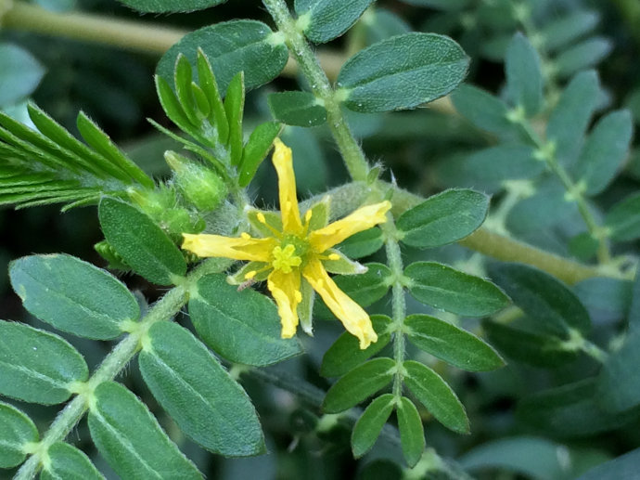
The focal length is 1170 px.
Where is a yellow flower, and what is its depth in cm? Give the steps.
Position in the image: (297, 255)
Endpoints: (249, 211), (377, 335)
Size in the image = sqrt((377 - 249)^2 + (335 - 211)^2) = 178 px
Physical size ≈ 1.0 cm
Distance = focal length * physical size / size in the image = 1170 * 1.0 / 178 = 6.6 cm
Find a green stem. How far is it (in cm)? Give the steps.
Position in the image: (395, 299)
Endpoints: (390, 214), (399, 399)
Size in the image = sqrt((399 - 390)^2 + (399 - 214)^2) = 185 px
Physical size ≈ 1.2 cm
Distance = focal length * physical size / size in the image = 1170 * 1.2 / 185 = 7.6 cm
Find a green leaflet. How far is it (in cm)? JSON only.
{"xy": [199, 393], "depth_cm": 6.8}
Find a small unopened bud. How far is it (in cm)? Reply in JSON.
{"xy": [197, 182], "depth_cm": 7.0}
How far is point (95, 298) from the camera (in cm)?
7.0
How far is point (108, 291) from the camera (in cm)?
7.1
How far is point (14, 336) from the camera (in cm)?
7.0
